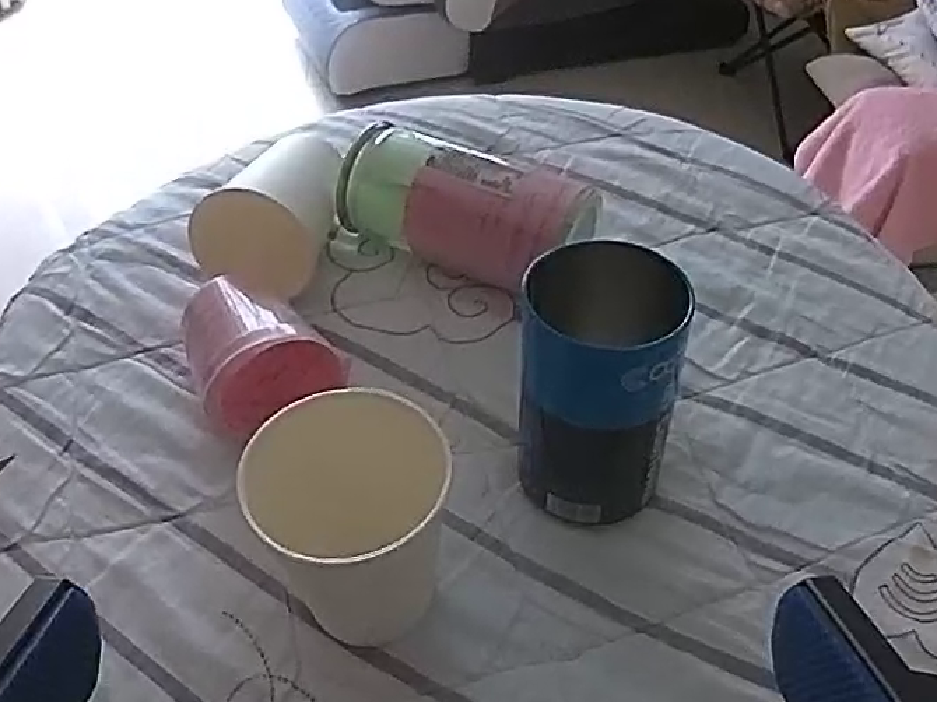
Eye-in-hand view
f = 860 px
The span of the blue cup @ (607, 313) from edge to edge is 5.9 centimeters.
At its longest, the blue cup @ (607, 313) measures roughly 11.8 centimeters.
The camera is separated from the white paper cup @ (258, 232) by 43.4 centimeters.
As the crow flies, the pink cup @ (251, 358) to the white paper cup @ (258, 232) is 9.6 centimeters.
